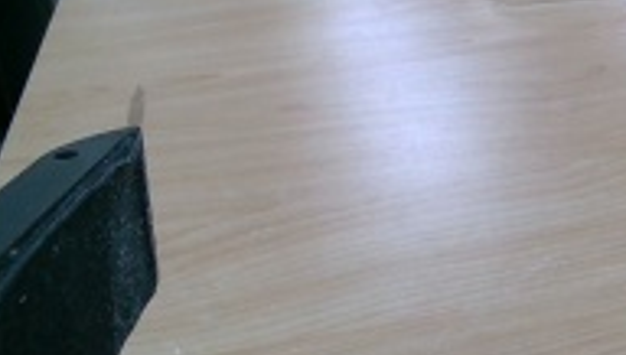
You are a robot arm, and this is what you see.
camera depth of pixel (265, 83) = 18 inches.
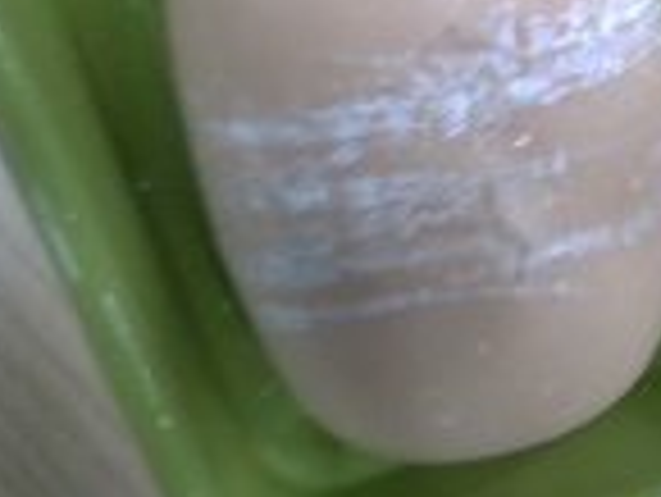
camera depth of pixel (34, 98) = 4 inches.
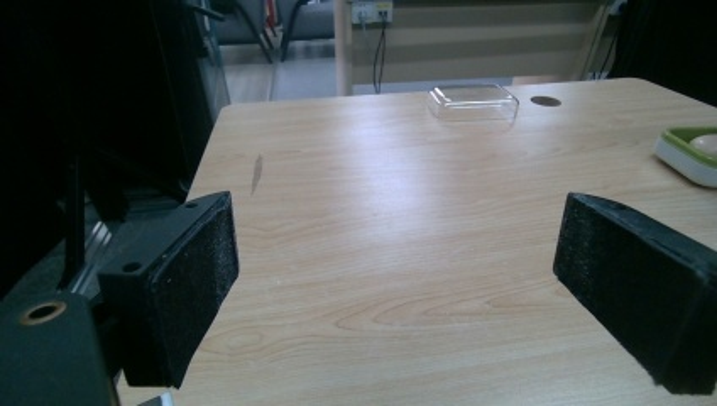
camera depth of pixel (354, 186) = 16 inches.
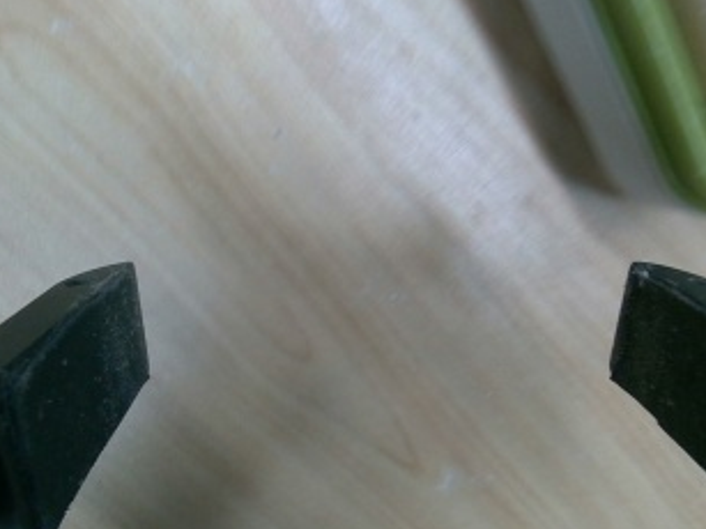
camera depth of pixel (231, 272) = 5 inches.
